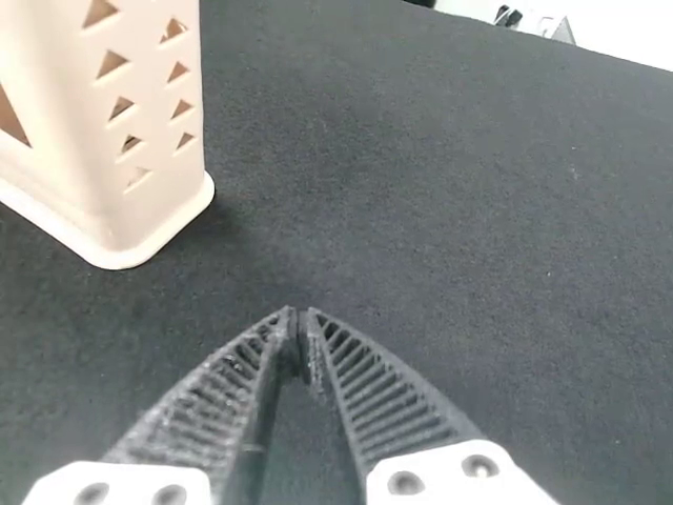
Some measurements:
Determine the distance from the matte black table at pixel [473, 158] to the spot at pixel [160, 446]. 9.4 in
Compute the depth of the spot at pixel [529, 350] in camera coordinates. 8.3 in
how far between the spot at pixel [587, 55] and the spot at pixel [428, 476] 15.0 in
